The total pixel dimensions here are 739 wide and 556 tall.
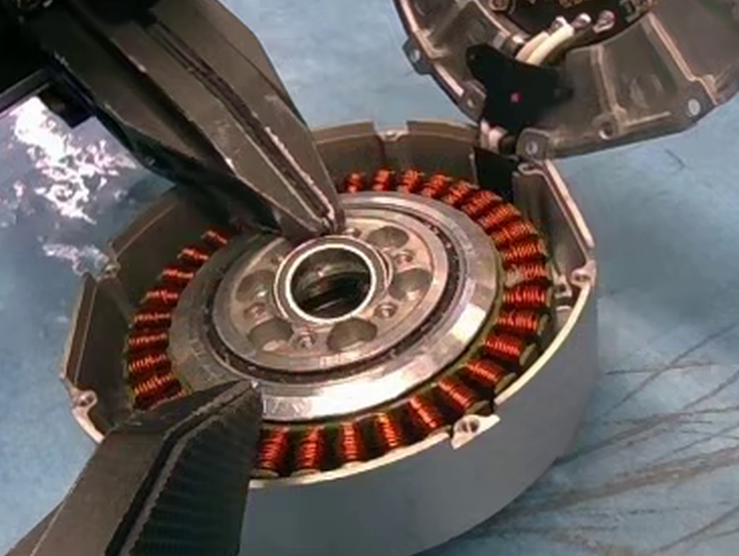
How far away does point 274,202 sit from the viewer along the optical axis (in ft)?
0.47

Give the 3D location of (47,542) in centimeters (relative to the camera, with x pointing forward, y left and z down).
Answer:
(6.7, 2.7, 2.2)

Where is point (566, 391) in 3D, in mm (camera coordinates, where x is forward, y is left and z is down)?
(125, -32, 18)

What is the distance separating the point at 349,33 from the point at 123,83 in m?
0.15

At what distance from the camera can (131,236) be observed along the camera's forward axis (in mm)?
155

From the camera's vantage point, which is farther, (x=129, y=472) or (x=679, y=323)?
(x=679, y=323)

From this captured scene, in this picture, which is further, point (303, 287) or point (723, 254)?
point (723, 254)

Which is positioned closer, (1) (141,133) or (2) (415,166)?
(1) (141,133)

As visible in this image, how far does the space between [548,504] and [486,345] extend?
0.107ft

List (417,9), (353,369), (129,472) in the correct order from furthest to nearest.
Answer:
(417,9) → (353,369) → (129,472)

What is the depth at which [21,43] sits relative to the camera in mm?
167

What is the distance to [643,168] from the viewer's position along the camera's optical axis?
0.20 m

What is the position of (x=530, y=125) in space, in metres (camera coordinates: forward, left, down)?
(0.148, -0.030, -0.028)

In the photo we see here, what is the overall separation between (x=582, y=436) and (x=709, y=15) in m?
0.07

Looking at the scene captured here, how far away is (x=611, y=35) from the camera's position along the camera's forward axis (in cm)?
13.5

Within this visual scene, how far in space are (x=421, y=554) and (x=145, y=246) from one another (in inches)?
3.06

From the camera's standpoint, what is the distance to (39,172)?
0.837 ft

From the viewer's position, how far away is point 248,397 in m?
0.10

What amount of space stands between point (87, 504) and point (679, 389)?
113mm

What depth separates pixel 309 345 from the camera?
0.434 ft

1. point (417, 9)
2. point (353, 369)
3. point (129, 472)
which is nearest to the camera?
point (129, 472)

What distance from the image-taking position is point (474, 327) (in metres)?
0.13

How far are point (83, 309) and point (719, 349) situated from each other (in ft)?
0.39
